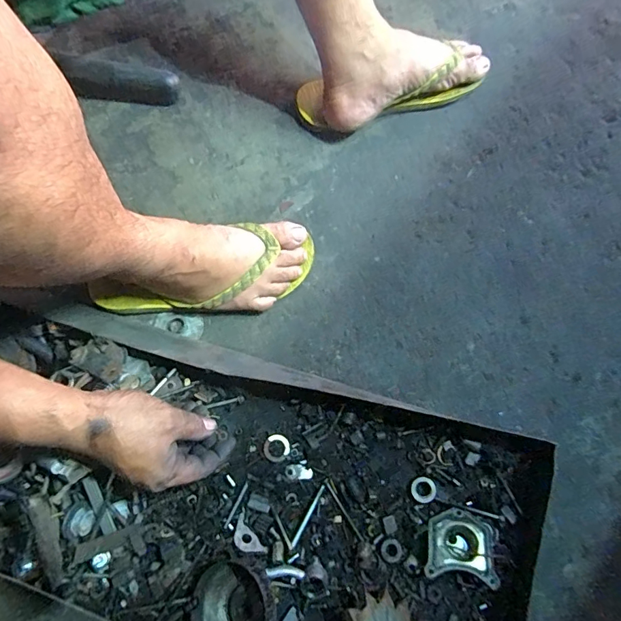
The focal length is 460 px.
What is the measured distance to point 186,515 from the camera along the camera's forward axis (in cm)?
49.9

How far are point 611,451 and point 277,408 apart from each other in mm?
406

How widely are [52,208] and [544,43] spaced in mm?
792

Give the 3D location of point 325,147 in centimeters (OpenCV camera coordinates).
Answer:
(2.1, -23.7, 66.2)

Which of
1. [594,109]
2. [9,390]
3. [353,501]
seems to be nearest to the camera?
[9,390]

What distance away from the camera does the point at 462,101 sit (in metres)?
0.690

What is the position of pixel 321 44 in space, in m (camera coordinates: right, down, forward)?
(0.013, -0.333, 0.572)

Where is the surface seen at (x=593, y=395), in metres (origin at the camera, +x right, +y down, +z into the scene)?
(0.354, 0.107, 0.571)

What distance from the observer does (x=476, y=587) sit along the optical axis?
479 millimetres

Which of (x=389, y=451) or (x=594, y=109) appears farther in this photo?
(x=594, y=109)

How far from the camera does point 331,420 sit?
536mm

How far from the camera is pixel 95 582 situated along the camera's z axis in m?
0.474

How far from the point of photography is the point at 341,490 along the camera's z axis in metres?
0.514

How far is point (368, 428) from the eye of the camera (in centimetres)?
53.1

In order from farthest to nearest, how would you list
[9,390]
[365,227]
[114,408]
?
[365,227] → [114,408] → [9,390]

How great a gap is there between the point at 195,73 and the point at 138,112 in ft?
0.356

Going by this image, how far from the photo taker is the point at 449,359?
0.583 meters

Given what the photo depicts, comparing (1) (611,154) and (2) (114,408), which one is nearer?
(2) (114,408)

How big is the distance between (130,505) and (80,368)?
0.157 metres

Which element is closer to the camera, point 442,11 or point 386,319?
point 386,319

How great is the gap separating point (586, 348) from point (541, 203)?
0.697 ft

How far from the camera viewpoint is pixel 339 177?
0.651 metres

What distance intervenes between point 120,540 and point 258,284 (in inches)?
12.19
